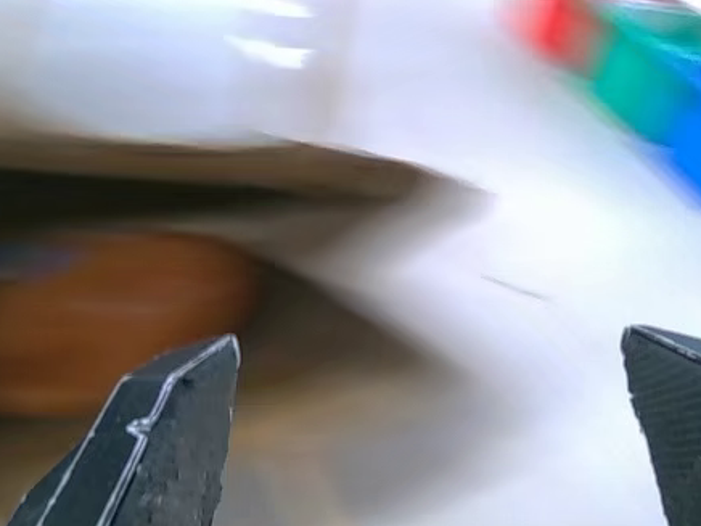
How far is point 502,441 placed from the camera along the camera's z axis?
24.4 cm

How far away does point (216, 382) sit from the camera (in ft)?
0.299

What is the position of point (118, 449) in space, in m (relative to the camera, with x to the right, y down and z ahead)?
(-0.024, 0.020, 0.066)

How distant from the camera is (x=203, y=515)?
0.270ft

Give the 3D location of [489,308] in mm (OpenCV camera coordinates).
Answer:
(68, 22, 307)

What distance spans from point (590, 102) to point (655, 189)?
0.116 metres

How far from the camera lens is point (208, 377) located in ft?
0.287

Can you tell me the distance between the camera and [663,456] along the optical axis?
89mm

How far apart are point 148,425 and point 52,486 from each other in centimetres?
1.1

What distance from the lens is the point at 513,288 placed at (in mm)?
322

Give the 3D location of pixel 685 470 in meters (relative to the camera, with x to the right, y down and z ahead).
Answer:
(0.045, 0.028, 0.082)

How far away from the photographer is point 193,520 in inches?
3.07

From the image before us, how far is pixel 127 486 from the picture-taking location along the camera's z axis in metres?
0.062

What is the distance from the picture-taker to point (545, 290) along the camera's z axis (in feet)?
1.070
